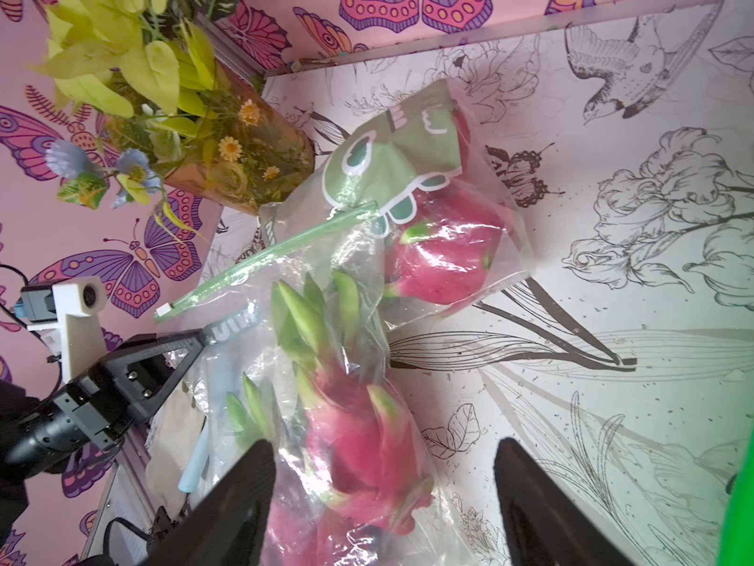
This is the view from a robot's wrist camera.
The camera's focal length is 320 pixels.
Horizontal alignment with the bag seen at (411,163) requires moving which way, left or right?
right
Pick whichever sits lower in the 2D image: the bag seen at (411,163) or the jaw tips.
the jaw tips
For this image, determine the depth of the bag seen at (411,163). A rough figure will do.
approx. 25 cm
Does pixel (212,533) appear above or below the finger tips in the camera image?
below
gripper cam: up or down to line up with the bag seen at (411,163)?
up
